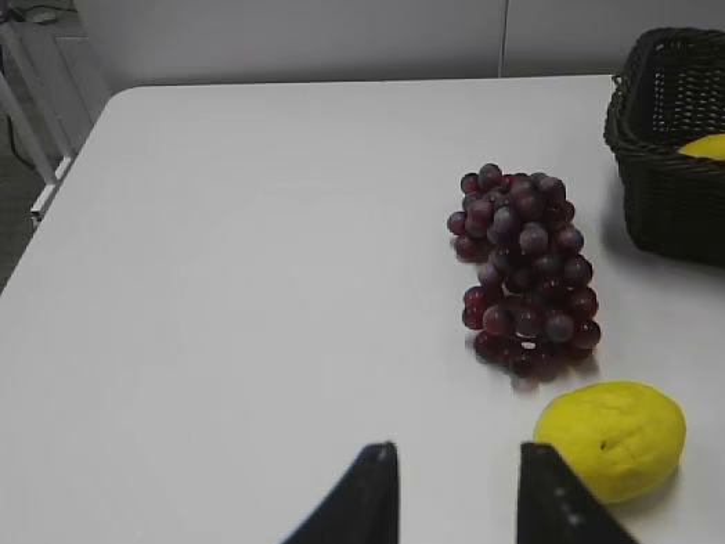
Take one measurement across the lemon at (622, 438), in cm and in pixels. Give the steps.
Actual span ≈ 6.1 cm
Edge pixels: (572, 391), (668, 480)
Span in pixels = √((668 - 572)² + (480 - 391)²) = 131 px
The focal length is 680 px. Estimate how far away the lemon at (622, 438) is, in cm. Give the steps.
Distance = focal length × actual span / span in pixels = 680 × 6.1 / 131 = 31.7 cm
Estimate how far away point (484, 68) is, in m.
0.666
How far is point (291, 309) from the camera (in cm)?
45.2
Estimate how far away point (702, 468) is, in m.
0.361
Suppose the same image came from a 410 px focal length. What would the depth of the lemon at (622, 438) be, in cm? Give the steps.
Distance = focal length × actual span / span in pixels = 410 × 6.1 / 131 = 19.1 cm
